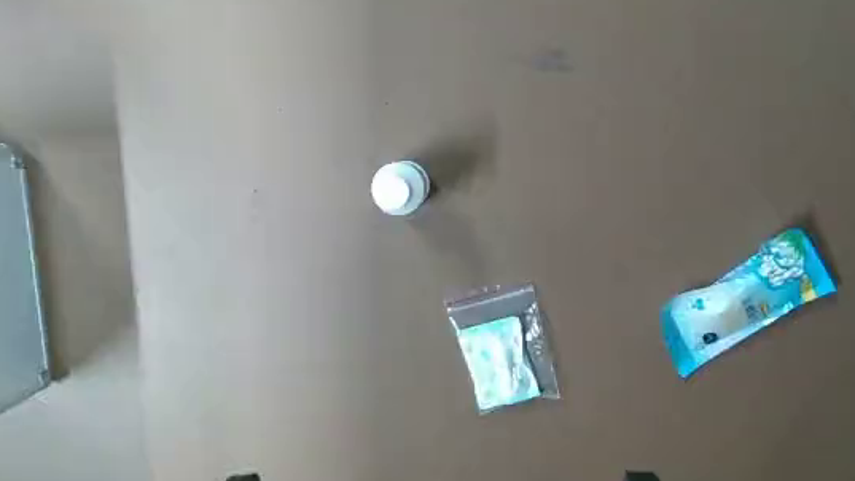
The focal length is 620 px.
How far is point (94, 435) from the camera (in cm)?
64.9
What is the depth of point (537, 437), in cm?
64.3
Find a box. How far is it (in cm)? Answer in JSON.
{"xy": [3, 284], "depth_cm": 56.5}
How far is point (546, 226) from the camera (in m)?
0.601
